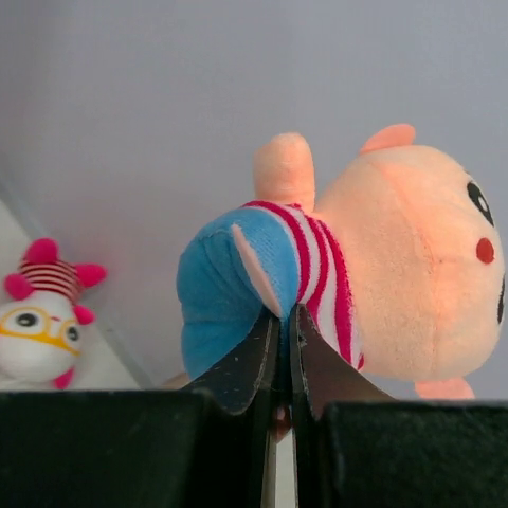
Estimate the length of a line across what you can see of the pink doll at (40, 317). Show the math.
Actual size: about 17.4 cm
Edges: (19, 378), (61, 261)
Size in the image = sqrt((61 - 19)^2 + (378 - 261)^2) = 124 px
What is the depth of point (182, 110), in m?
0.529
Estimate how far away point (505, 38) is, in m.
0.392
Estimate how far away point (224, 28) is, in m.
0.476
